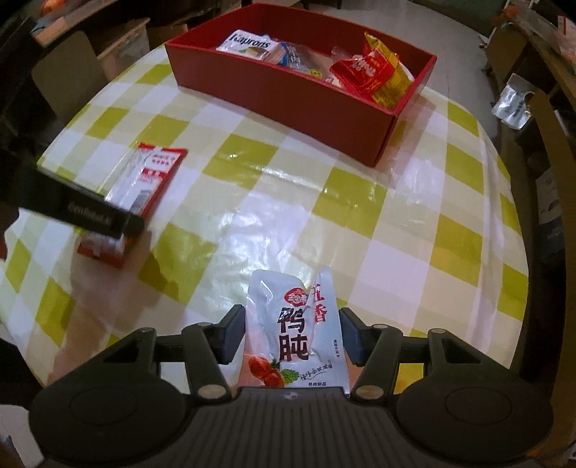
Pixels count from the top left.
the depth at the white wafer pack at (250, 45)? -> 22.5 cm.
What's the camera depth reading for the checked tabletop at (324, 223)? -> 21.6 cm.
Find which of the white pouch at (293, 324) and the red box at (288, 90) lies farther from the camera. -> The red box.
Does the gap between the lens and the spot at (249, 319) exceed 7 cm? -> Yes.
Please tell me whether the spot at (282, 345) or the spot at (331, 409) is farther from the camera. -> The spot at (282, 345).
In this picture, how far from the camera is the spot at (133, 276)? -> 19.8 cm.
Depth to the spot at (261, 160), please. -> 23.9 cm.
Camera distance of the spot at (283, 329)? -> 13.6 cm.
